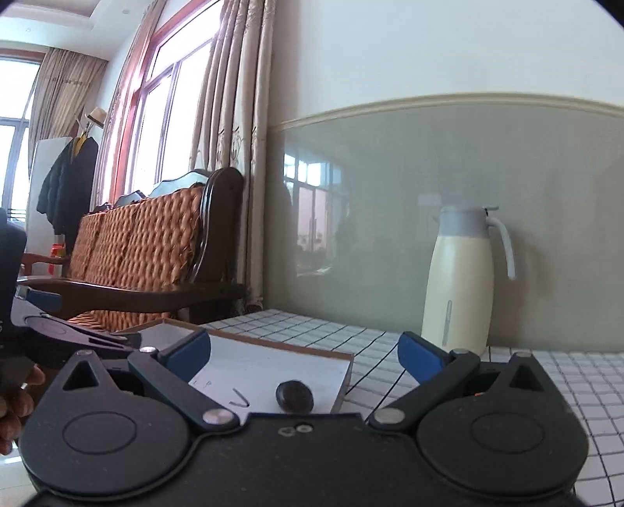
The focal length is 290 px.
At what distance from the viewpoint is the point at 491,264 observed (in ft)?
1.453

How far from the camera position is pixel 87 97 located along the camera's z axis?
235.3cm

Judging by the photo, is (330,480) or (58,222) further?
(58,222)

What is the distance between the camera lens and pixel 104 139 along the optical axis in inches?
63.19

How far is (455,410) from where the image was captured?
2.14 inches

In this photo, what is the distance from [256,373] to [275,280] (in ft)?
1.555

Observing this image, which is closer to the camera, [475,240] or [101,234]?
[475,240]

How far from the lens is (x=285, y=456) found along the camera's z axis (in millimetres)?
46

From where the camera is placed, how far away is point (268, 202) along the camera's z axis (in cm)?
85.6

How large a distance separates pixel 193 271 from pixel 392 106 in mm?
671

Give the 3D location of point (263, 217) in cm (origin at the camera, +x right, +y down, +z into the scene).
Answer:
(-12.9, -14.3, 84.5)

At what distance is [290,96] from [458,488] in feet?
3.270

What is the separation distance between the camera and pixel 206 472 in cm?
4.0

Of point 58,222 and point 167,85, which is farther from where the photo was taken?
point 58,222

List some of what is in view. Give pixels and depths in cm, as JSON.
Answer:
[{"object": "dark fruit", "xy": [295, 396], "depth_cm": 29.0}]

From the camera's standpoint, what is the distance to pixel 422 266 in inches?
24.10

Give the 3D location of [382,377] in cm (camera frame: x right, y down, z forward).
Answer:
(11.0, 16.4, 39.7)

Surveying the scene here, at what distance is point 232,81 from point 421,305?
3.020 ft
